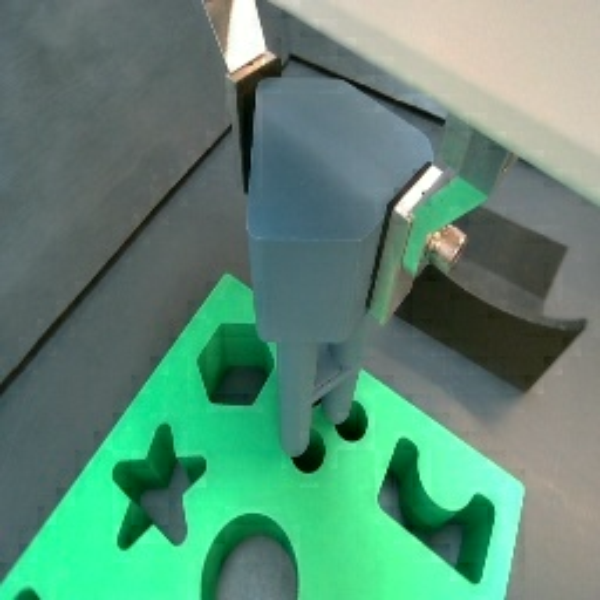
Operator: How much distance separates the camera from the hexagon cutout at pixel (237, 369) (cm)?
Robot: It's roughly 30.2 cm from the lens.
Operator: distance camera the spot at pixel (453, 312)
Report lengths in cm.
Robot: The spot at pixel (453, 312) sits about 29.4 cm away.
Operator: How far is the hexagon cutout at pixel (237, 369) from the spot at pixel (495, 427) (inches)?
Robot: About 8.2 in apart.
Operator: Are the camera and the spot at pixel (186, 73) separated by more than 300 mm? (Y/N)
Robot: Y
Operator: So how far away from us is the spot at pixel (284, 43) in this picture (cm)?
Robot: 52.8 cm.
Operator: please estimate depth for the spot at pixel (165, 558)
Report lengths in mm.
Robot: Somewhere near 200 mm.
